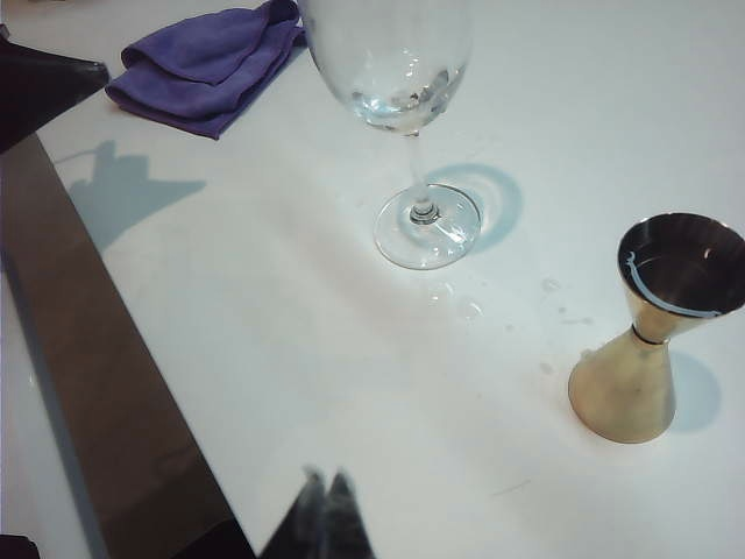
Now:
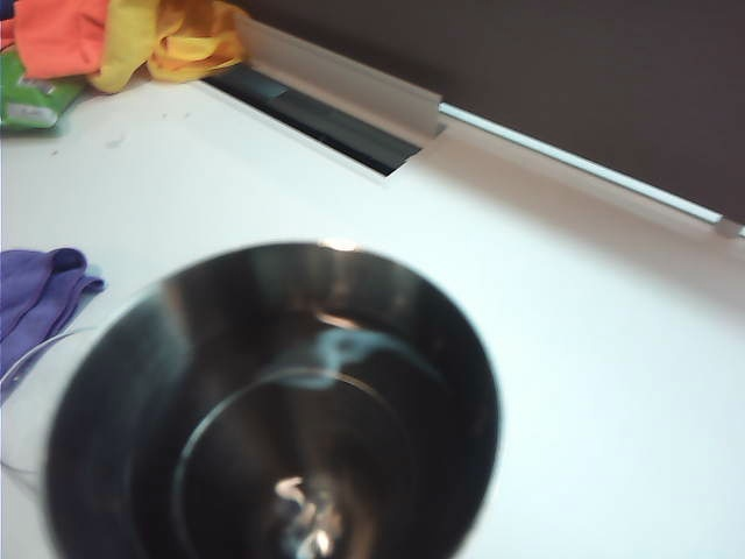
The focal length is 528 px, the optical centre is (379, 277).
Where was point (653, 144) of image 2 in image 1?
out of view
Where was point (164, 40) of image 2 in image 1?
out of view
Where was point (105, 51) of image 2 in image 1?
out of view
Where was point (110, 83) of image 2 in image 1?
out of view
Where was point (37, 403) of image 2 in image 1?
[259, 128]
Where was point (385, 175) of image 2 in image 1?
out of view
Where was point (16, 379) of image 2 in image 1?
[240, 110]
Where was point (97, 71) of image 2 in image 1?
out of view
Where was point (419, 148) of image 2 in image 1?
out of view
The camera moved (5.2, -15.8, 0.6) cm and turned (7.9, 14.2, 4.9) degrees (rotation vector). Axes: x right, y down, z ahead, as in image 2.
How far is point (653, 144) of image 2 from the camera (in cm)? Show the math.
Same point in image 1: out of view, so can't triangulate
Estimated depth ≈ 50.8 cm
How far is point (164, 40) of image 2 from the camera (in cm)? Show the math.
Same point in image 1: out of view, so can't triangulate
Estimated depth ≈ 74.8 cm
